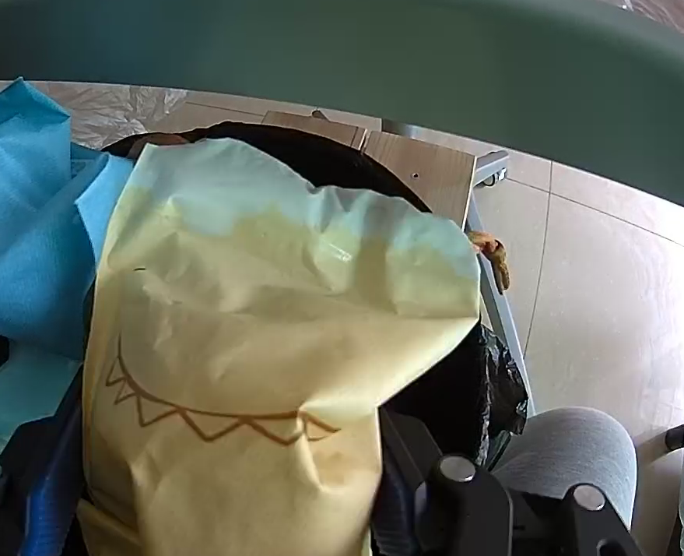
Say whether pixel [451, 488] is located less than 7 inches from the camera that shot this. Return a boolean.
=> true
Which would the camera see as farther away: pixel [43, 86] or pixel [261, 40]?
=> pixel [43, 86]
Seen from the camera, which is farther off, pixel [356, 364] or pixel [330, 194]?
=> pixel [330, 194]
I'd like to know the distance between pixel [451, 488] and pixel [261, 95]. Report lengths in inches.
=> about 3.8 inches
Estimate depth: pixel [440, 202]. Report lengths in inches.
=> about 19.1 inches
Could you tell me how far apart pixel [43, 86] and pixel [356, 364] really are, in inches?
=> about 20.3 inches
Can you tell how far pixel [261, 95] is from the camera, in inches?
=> about 4.3 inches
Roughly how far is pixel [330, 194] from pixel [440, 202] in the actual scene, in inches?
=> about 15.2 inches
